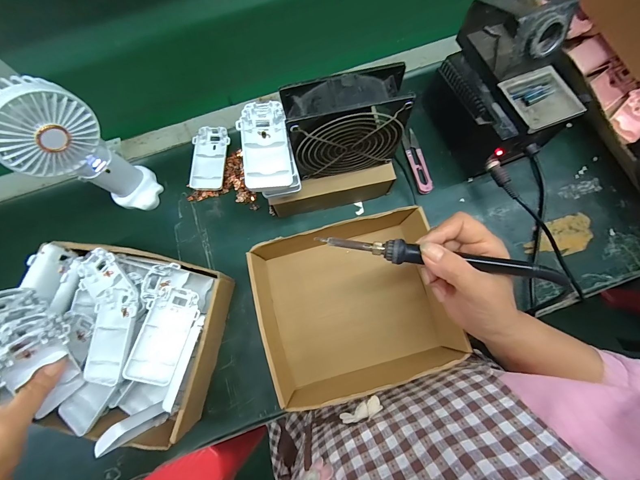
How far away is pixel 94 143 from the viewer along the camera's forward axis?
1.044ft

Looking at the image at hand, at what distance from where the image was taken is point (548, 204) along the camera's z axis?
41.1 centimetres

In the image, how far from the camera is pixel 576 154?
0.434 m

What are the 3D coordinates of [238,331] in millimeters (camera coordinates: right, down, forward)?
(-104, 117, 377)

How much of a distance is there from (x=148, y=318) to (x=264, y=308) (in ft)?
0.424

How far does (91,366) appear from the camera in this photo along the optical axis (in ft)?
0.995

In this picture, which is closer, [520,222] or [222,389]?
[222,389]

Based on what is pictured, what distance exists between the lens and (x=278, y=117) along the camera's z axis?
0.313 m

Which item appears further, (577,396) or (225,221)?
(225,221)

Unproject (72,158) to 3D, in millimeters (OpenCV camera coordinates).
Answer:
(-260, -86, 310)

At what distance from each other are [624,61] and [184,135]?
65.2 cm

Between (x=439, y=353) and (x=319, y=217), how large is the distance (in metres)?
0.234

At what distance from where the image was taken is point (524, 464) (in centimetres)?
18.9

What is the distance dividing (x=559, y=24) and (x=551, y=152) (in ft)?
0.608

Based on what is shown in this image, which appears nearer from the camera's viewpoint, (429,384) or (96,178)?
(429,384)

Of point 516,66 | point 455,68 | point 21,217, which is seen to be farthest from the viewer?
point 21,217

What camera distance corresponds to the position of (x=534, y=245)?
15.73 inches

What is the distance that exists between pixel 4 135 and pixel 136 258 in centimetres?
16.0

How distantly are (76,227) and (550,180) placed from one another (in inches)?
27.67

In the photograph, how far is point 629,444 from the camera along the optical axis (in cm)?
18.2

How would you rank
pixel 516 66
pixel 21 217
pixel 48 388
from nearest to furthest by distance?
pixel 48 388 < pixel 516 66 < pixel 21 217

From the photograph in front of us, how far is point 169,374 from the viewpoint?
296 mm

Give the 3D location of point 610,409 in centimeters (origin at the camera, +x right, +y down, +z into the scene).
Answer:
(20.1, 11.7, 20.4)
